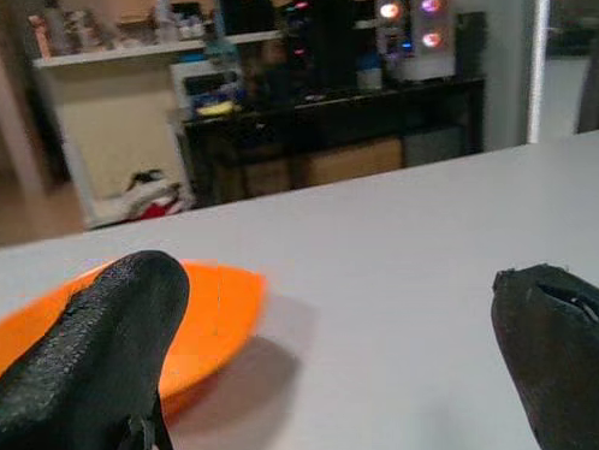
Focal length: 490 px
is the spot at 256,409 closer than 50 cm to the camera Yes.
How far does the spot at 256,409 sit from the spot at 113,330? 26.2 cm.
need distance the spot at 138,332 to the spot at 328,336 31.3 cm.
